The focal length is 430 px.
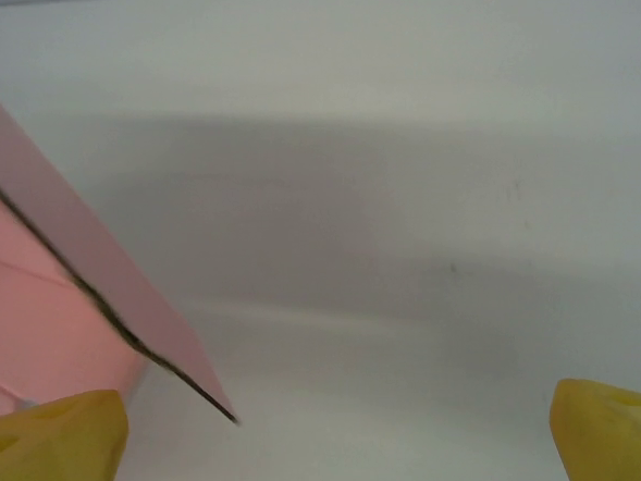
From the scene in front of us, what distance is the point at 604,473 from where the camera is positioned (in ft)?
0.250

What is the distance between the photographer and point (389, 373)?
0.232 meters

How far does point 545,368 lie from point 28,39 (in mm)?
610

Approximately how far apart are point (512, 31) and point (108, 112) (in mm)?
363

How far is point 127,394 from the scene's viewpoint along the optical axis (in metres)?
0.251

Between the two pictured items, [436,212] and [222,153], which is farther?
[222,153]

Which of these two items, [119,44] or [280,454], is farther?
[119,44]

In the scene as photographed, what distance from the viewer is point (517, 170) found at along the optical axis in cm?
27.9

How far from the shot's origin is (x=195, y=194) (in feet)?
1.061

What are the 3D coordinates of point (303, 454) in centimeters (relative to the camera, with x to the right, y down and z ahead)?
(-0.9, 11.1, 22.0)

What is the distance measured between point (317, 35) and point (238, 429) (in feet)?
1.107

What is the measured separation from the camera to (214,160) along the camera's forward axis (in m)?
0.338

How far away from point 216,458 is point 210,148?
227 millimetres

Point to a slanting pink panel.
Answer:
[44,306]

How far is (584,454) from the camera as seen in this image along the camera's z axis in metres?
0.082

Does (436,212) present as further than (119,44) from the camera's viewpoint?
No

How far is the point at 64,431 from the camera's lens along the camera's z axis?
3.00 inches

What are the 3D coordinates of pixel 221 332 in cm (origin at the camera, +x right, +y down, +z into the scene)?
(-6.1, 5.7, 26.3)
